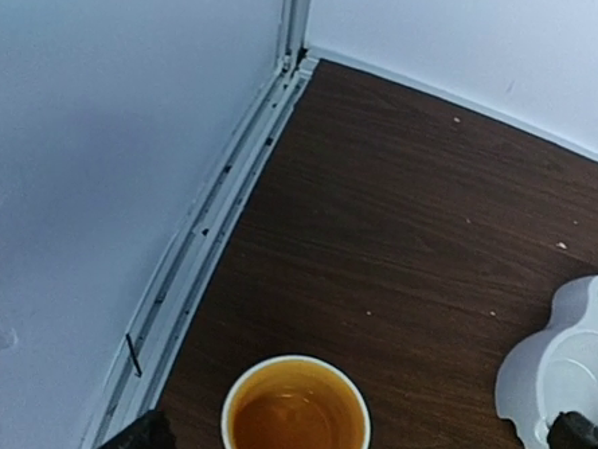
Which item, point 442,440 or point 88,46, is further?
point 442,440

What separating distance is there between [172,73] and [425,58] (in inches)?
14.80

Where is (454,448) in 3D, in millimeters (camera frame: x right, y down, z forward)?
(133, 201, 353)

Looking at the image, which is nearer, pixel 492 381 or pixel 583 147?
pixel 492 381

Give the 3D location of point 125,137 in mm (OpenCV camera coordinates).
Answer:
(-128, -62, 312)

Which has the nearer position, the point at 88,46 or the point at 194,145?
the point at 88,46

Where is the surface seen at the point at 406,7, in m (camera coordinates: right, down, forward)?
(0.133, -0.280, 0.525)

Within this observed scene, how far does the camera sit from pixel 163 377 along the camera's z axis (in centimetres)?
36.7

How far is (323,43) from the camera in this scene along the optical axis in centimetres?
61.2

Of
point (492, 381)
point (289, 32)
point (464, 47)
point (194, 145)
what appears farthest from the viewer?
point (289, 32)

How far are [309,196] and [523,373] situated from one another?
27.6 cm

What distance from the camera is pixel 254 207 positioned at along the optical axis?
46.2 cm

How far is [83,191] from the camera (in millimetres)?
281

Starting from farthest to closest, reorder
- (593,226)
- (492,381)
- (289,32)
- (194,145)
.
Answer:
(289,32) > (593,226) > (194,145) > (492,381)

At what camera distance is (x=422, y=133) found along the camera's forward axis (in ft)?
1.773

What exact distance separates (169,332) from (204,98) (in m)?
0.222

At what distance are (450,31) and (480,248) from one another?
287 millimetres

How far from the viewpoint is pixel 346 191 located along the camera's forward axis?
48.4 centimetres

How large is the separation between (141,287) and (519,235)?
1.347 ft

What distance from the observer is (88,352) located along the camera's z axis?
34.3 cm

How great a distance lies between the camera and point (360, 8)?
0.549 meters

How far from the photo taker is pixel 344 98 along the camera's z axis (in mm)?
558

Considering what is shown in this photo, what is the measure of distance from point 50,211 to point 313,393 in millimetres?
220
